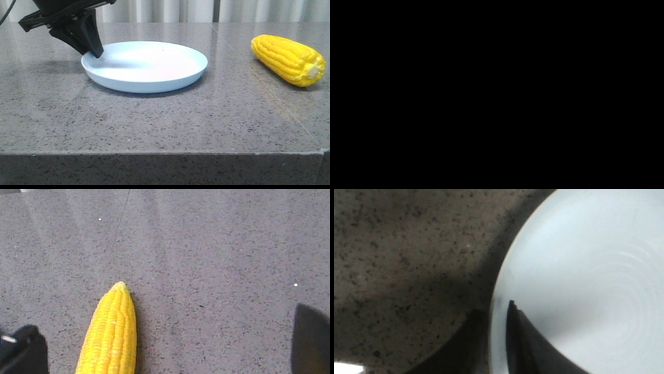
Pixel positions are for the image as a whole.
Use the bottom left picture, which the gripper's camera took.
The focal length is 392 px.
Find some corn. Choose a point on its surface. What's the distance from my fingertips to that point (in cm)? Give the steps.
Where the fingertips would meet: pixel (174, 350), depth ≈ 11.7 cm
Corn: pixel (105, 367), depth ≈ 31.5 cm
Ahead = object depth - fingertip depth = 31.5 - 11.7 = 19.8 cm
Right of the fingertips ≈ -5.0 cm
Down from the fingertips ≈ 6.8 cm
Straight-line distance = sqrt(ahead^2 + right^2 + down^2) = sqrt(19.8^2 + (-5.0)^2 + 6.8^2) = 21.5 cm
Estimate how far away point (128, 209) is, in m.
0.65
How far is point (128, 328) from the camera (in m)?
0.36
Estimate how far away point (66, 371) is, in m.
0.38
